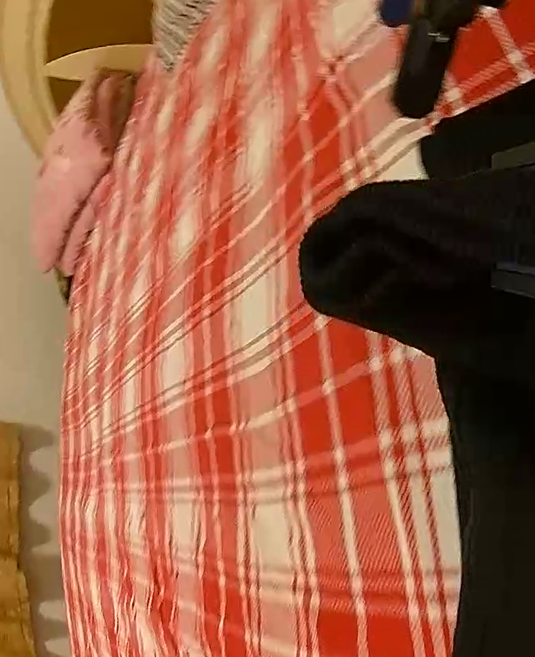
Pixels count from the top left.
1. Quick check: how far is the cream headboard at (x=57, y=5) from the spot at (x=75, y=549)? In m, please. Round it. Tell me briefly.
Looks like 1.41 m.
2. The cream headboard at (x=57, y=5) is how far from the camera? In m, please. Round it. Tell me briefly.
About 1.11 m.
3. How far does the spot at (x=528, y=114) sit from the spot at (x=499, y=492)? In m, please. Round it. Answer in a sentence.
It's about 0.16 m.
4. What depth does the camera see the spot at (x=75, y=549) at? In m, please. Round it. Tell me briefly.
Approximately 1.02 m.
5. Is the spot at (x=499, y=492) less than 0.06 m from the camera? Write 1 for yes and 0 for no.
0
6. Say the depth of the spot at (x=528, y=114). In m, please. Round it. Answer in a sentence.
Its depth is about 0.18 m.
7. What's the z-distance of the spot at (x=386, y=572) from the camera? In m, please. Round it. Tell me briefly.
0.23 m.
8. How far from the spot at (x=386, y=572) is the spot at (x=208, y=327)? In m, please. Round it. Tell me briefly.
About 0.29 m.
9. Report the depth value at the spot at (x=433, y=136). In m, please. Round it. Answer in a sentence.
The camera is 0.22 m from the spot at (x=433, y=136).
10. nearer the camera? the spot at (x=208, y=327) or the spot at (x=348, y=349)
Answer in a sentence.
The spot at (x=348, y=349) is closer.
